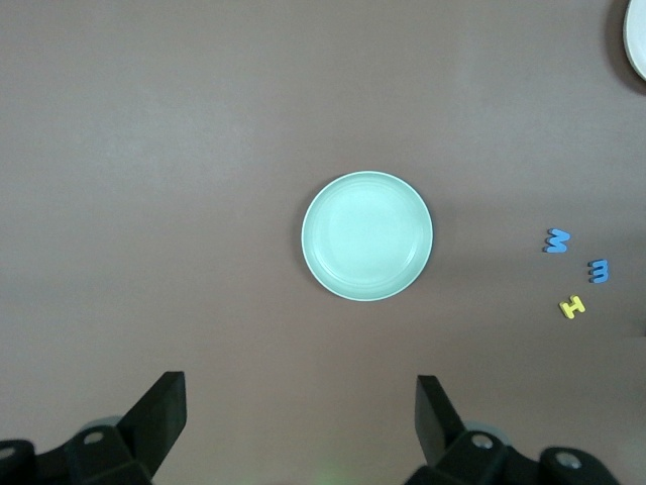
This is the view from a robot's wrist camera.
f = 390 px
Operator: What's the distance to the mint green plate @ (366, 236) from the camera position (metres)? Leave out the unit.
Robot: 0.614
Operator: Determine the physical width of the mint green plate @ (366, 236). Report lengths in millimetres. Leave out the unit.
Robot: 198
